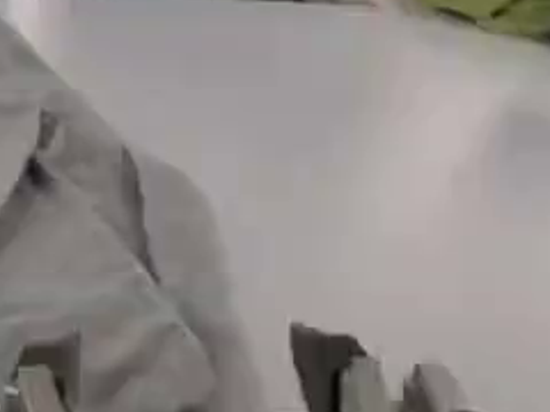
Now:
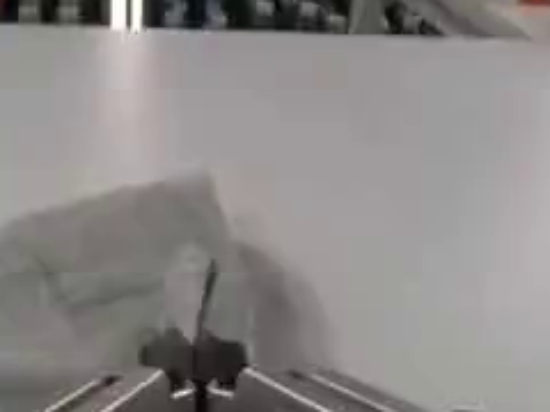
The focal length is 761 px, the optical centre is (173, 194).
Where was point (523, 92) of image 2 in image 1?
[363, 50]
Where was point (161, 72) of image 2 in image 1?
[68, 28]
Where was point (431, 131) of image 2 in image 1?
[288, 78]
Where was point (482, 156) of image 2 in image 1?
[325, 98]
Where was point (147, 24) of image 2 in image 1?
out of view
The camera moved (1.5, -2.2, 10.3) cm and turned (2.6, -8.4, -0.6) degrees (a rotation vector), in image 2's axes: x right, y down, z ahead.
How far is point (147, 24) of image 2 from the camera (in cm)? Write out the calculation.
Match in image 1: out of view, so can't triangulate
Estimated depth ≈ 127.0 cm
